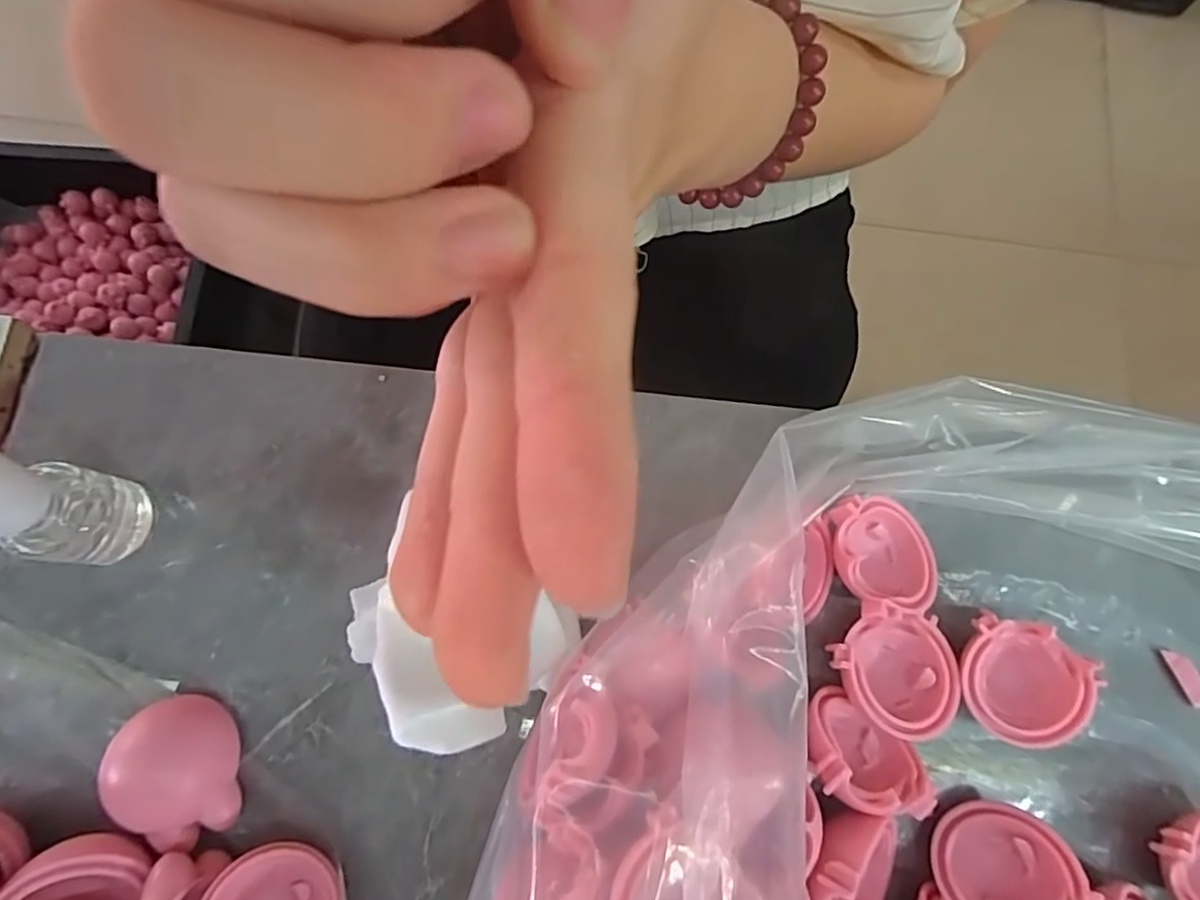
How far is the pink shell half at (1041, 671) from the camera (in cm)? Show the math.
Endpoints: (960, 679), (1104, 680)
True size ≈ 3.6 cm
Size in the image = sqrt((1104 - 960)^2 + (680 - 679)^2) = 144 px
Focal length ≈ 630 px
Depth = focal length * true size / size in the image = 630 * 3.6 / 144 = 15.8 cm
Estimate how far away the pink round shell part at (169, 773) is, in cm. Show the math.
Endpoints: (173, 695), (173, 850)
True size ≈ 3.7 cm
Size in the image = 850 - 695 = 155 px
Depth = focal length * true size / size in the image = 630 * 3.7 / 155 = 15.0 cm
